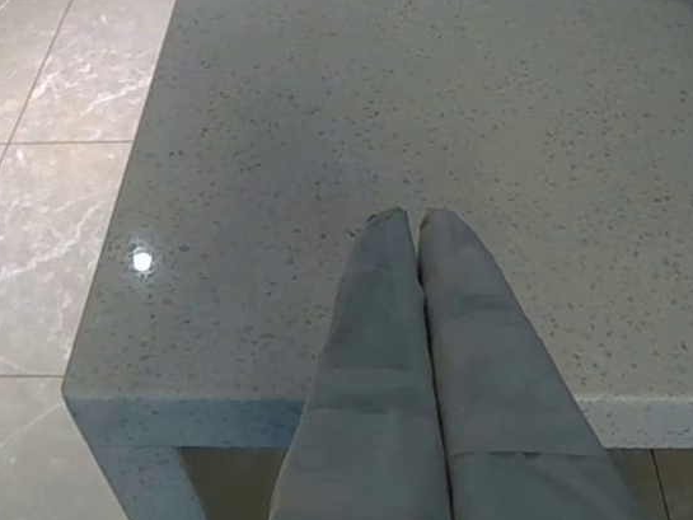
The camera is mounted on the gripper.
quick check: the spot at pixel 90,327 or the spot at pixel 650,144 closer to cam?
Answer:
Of the spot at pixel 90,327 and the spot at pixel 650,144, the shallower in depth is the spot at pixel 90,327.
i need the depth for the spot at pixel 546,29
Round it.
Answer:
Relative to the camera, the spot at pixel 546,29 sits at a depth of 20 inches.
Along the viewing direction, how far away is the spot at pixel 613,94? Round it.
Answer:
Looking through the camera, the spot at pixel 613,94 is about 18 inches away.
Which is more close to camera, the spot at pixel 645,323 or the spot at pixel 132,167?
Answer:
Of the two, the spot at pixel 645,323 and the spot at pixel 132,167, the one nearest the camera is the spot at pixel 645,323.
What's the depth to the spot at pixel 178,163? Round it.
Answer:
The estimated depth of the spot at pixel 178,163 from the camera is 17 inches.
